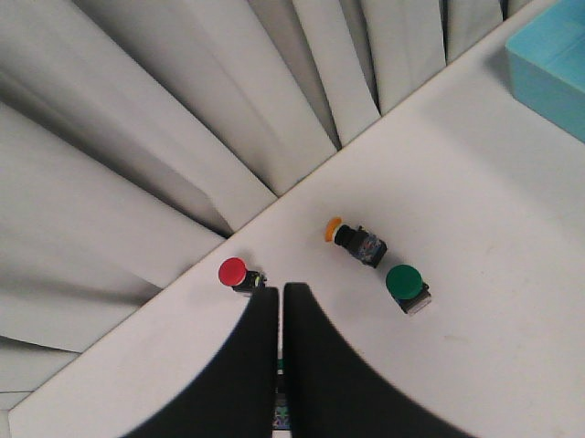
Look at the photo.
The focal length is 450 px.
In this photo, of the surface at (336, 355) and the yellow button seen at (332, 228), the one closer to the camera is the surface at (336, 355).
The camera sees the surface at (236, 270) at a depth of 576 millimetres.
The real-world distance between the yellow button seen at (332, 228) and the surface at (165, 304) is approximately 291 millimetres.
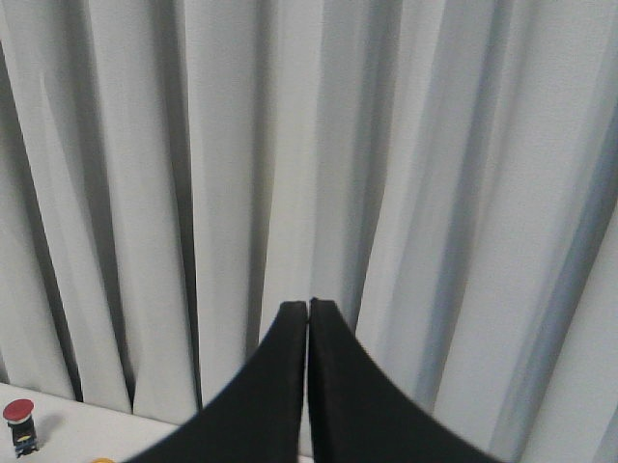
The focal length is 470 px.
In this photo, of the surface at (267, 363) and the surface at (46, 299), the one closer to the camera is the surface at (267, 363).
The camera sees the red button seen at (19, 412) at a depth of 671 millimetres.
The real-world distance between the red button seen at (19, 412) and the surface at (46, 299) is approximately 159 millimetres.
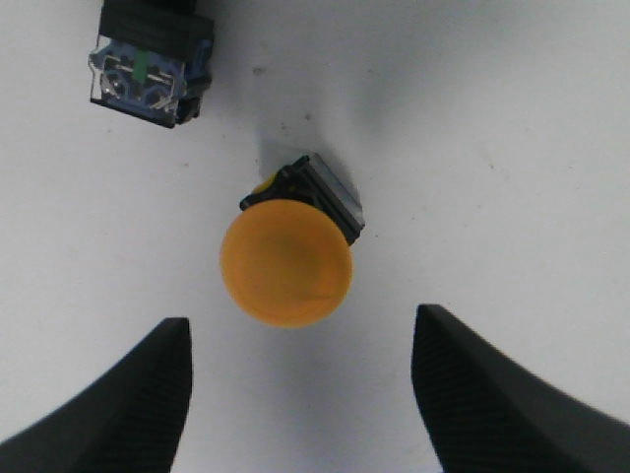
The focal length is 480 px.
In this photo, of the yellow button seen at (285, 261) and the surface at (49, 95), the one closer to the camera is the yellow button seen at (285, 261).
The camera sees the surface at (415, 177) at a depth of 204 millimetres.
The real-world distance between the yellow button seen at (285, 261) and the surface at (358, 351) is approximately 105 millimetres.
